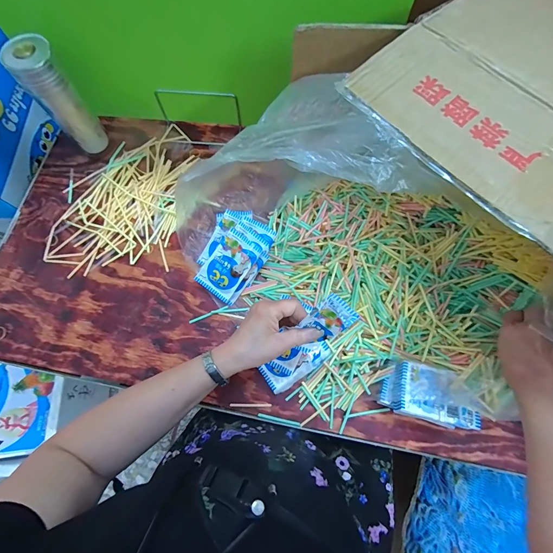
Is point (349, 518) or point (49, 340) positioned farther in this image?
point (49, 340)

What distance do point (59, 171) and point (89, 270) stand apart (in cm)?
22.4

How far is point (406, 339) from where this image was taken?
1.511 ft

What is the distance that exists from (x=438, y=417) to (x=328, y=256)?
272mm

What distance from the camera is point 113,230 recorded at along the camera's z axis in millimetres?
558

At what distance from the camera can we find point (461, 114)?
29.6cm

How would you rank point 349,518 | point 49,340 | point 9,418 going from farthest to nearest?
1. point 9,418
2. point 49,340
3. point 349,518

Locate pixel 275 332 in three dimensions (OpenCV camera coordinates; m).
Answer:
(-0.001, 0.069, 0.377)

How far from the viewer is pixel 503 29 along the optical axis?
33.3cm

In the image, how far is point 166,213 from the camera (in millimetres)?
572

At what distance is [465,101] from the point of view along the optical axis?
30.0 cm

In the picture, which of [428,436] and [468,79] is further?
[428,436]

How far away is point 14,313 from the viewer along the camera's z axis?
534mm

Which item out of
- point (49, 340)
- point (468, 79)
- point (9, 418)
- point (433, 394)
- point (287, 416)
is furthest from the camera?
point (9, 418)

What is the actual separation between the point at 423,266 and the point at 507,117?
0.235m

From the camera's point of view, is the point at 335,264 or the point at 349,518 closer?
the point at 349,518

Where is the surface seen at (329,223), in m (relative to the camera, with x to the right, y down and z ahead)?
(0.085, -0.083, 0.498)

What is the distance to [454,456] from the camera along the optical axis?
44.0 cm

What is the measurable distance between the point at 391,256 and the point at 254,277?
0.730 ft

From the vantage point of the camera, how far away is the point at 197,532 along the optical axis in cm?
22.2

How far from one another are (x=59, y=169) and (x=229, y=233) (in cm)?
37.9

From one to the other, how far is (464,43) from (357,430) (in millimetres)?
491

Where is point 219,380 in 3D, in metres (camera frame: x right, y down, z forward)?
(-0.068, 0.126, 0.371)
